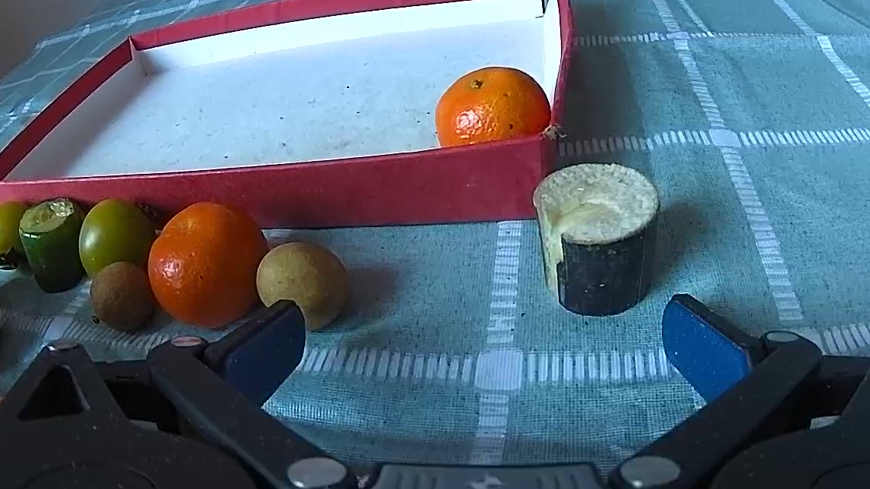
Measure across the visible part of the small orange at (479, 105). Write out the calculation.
Physical span ≈ 4.0 cm
Edges: (436, 111), (546, 96)
Span in the image = √((546 − 436)² + (111 − 96)²) = 111 px
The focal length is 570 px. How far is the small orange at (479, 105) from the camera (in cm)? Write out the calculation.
Distance from the camera = focal length × physical span ÷ span in the image = 570 × 4.0 ÷ 111 = 20.5 cm
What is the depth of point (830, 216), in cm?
17.5
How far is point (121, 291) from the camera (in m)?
0.165
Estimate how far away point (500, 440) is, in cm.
13.3
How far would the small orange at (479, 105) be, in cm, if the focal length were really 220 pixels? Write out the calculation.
Distance from the camera = focal length × physical span ÷ span in the image = 220 × 4.0 ÷ 111 = 7.9 cm
